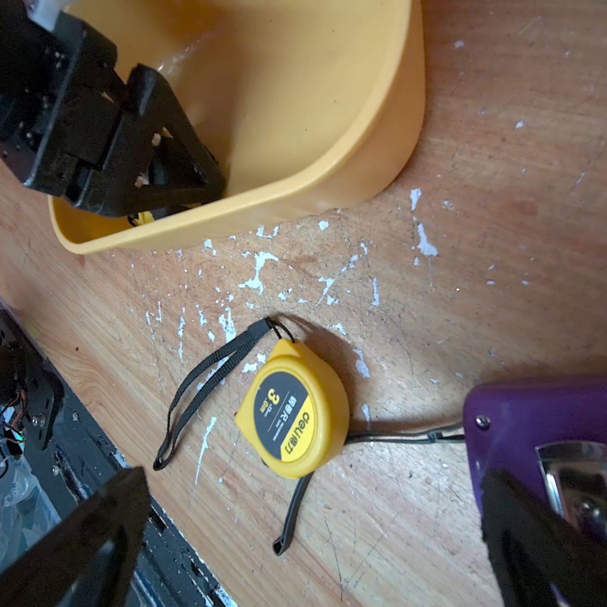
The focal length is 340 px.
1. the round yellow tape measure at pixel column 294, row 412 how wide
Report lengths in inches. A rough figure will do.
about 2 in
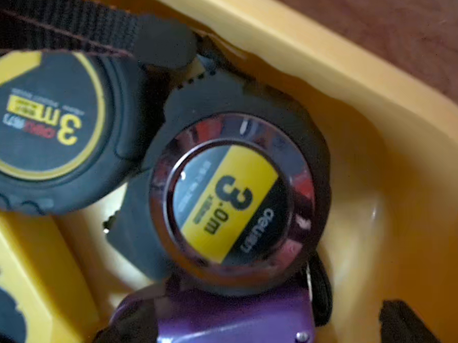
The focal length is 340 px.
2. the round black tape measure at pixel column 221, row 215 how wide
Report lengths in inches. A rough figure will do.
about 2 in
